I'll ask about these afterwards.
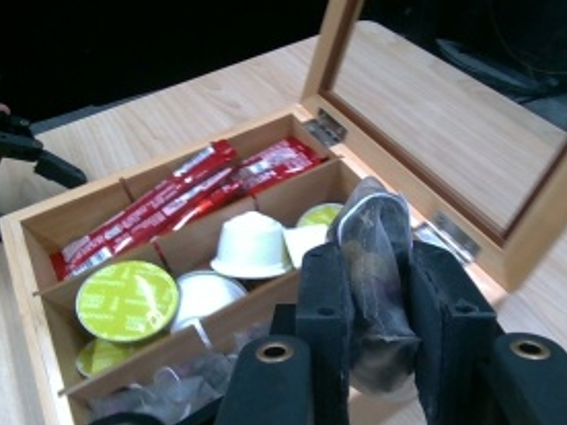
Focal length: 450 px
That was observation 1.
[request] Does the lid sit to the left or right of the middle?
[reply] left
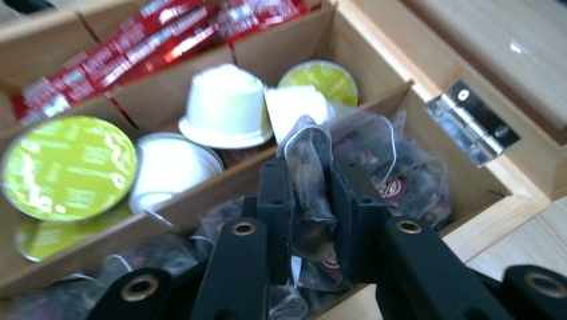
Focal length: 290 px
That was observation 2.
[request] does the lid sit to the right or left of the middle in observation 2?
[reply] right
